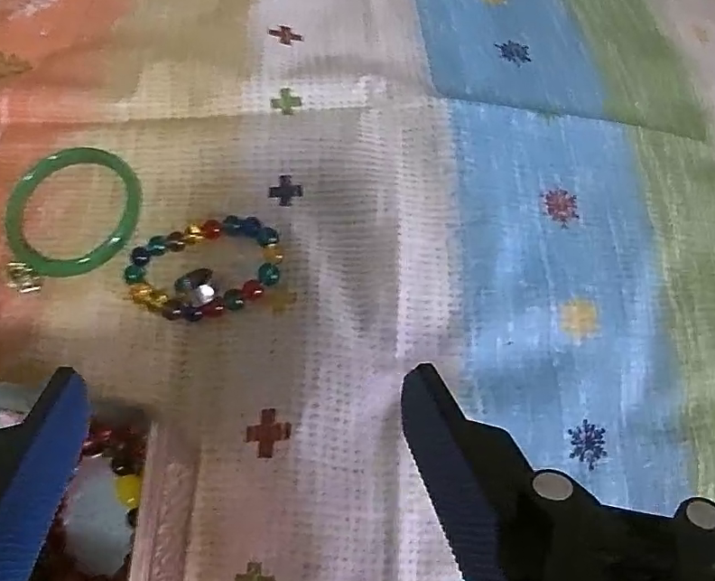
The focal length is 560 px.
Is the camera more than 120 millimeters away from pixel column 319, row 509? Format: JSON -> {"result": true}
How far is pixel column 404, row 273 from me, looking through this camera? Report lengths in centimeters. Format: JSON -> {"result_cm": 24.8}
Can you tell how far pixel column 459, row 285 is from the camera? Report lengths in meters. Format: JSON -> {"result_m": 0.248}
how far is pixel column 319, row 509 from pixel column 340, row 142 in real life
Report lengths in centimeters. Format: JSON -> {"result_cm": 17.1}
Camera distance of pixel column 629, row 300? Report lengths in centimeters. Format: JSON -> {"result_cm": 25.5}
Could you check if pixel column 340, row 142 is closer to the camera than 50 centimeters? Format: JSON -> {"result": true}
